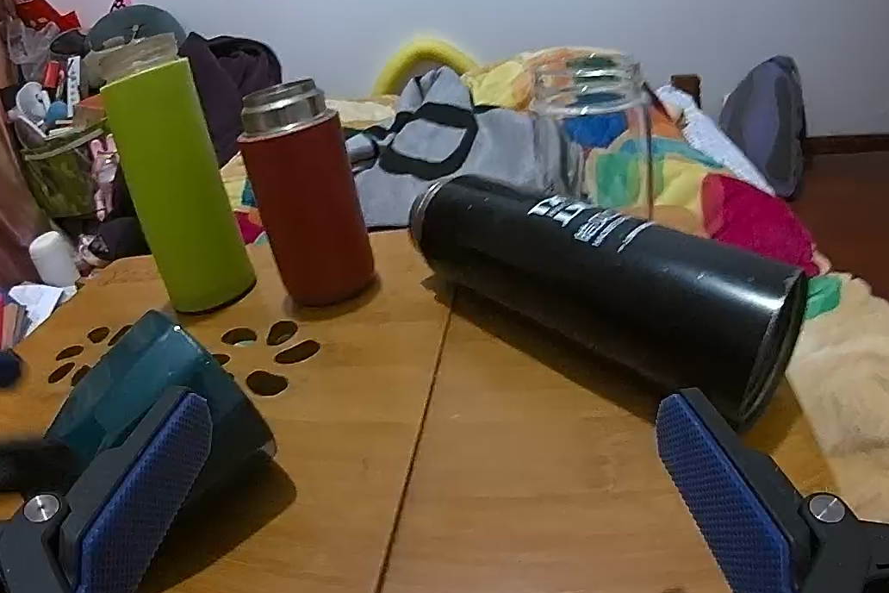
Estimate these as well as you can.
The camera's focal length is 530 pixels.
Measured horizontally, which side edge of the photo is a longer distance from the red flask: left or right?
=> right
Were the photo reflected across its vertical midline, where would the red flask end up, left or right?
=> right
